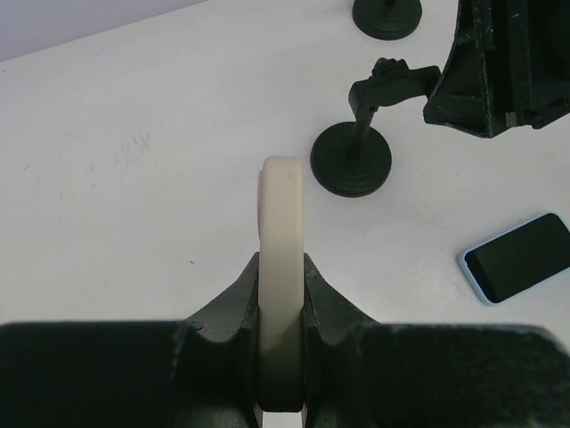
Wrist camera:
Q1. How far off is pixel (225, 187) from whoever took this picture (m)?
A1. 0.485 meters

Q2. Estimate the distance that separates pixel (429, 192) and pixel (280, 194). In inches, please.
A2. 16.8 inches

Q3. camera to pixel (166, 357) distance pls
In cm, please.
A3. 3.5 centimeters

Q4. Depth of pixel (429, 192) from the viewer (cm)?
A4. 47.7 centimeters

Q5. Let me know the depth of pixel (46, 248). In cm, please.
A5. 46.6 centimeters

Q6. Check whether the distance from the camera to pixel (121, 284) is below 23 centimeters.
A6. Nope

